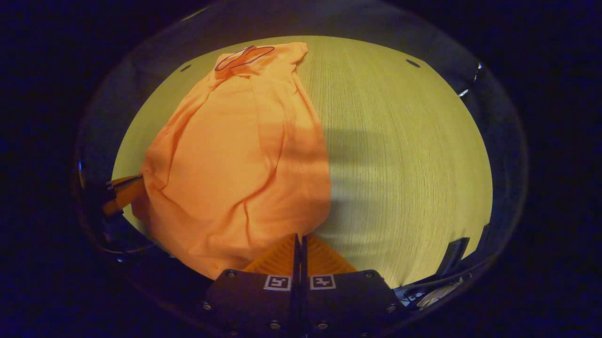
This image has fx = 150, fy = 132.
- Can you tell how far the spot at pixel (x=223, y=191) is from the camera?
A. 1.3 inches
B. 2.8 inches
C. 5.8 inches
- C
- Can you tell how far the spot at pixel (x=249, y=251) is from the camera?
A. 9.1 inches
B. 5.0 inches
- B
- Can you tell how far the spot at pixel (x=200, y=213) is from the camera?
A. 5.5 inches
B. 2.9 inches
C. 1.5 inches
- A
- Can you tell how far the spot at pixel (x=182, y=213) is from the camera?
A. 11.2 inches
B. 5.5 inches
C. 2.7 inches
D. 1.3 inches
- B
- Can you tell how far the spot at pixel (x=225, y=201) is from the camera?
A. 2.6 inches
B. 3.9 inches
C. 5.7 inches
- C
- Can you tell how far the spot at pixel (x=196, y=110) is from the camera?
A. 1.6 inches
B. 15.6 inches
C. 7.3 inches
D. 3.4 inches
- C
